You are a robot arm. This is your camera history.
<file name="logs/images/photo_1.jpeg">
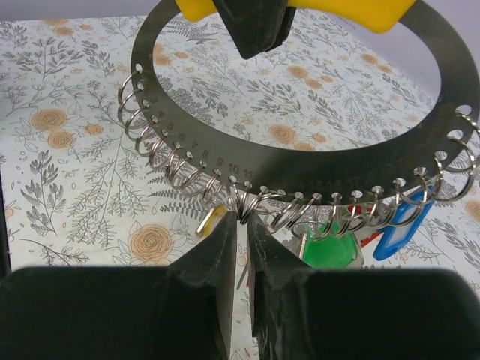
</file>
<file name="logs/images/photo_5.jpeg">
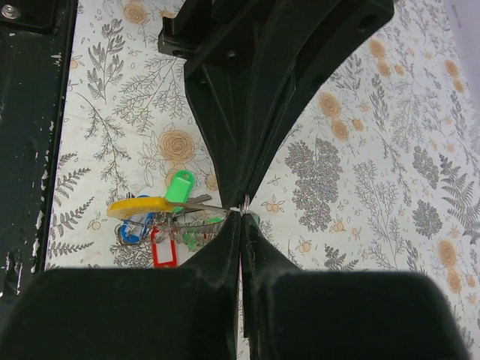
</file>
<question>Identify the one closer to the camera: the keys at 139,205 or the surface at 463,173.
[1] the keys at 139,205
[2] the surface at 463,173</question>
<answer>1</answer>
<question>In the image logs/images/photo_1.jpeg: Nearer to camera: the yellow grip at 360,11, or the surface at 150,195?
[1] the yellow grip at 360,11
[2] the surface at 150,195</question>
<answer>1</answer>
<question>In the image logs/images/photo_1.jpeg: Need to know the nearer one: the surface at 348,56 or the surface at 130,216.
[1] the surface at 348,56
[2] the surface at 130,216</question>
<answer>2</answer>
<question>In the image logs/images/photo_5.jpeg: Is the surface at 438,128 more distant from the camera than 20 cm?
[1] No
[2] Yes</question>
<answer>2</answer>
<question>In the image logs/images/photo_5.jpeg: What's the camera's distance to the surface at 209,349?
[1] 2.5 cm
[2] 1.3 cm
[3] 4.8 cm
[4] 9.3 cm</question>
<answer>3</answer>
